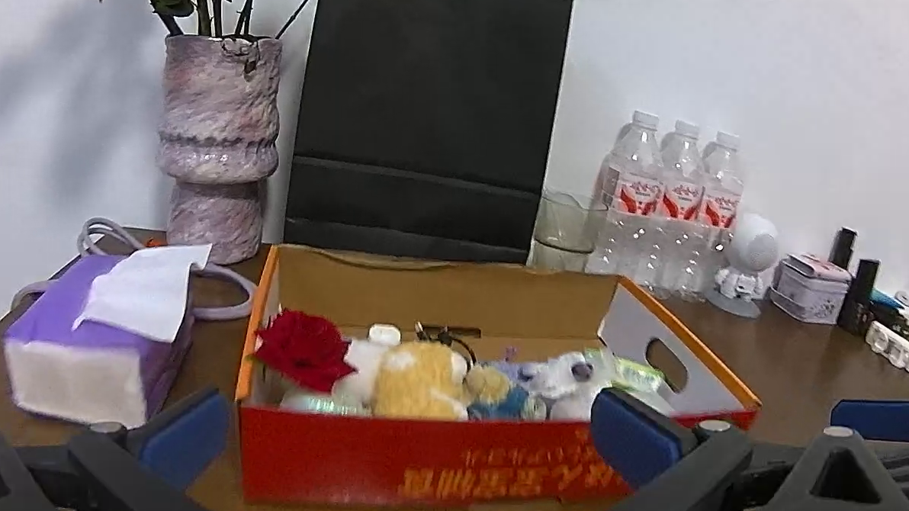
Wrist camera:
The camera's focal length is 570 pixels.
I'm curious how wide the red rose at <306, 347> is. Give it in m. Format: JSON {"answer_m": 0.056}
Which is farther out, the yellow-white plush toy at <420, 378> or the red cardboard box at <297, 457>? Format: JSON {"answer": "yellow-white plush toy"}
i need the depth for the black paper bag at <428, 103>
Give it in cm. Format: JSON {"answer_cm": 54.8}
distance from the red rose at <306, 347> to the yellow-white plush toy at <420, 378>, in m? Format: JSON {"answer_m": 0.074}
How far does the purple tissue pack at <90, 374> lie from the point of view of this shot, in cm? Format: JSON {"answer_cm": 29.9}
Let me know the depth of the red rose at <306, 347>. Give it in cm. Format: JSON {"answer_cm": 31.4}
